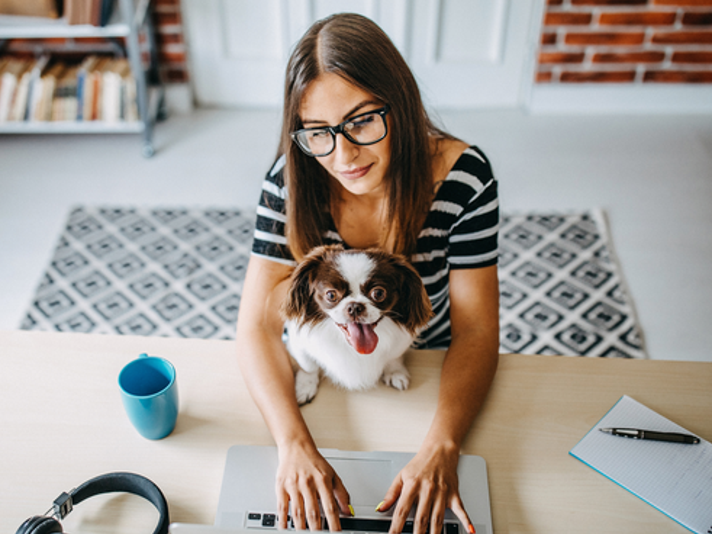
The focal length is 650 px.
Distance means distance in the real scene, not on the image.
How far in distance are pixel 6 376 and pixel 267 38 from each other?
97.9 inches

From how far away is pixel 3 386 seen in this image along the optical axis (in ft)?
3.38

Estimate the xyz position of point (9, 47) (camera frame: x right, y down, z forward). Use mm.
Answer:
(-1700, -1080, 3092)

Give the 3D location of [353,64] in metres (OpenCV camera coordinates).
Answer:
(0.00, -0.28, 0.92)

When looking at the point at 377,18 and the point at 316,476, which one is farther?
the point at 377,18

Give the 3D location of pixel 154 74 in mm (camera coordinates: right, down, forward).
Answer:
(-1016, -969, 3232)

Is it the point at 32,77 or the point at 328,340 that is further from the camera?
the point at 32,77

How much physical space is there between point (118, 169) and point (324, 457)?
2.38 metres

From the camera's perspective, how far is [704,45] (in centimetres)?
317

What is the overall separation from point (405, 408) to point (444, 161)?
1.35 ft

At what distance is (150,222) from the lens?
265 cm

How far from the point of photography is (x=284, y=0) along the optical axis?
3.04m

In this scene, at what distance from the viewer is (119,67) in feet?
9.71

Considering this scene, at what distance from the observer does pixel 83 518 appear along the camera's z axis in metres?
0.87

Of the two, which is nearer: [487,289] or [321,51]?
[321,51]

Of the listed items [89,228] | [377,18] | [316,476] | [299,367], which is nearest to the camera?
[316,476]

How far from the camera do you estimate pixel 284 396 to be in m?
1.00

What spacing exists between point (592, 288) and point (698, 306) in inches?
13.4

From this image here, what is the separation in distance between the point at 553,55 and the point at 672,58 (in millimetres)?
548

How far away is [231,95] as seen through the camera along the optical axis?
132 inches

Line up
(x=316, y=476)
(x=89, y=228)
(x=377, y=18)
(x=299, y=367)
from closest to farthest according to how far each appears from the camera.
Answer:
1. (x=316, y=476)
2. (x=299, y=367)
3. (x=89, y=228)
4. (x=377, y=18)

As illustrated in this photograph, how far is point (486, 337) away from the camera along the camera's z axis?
1.09 metres

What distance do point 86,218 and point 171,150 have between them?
599 mm
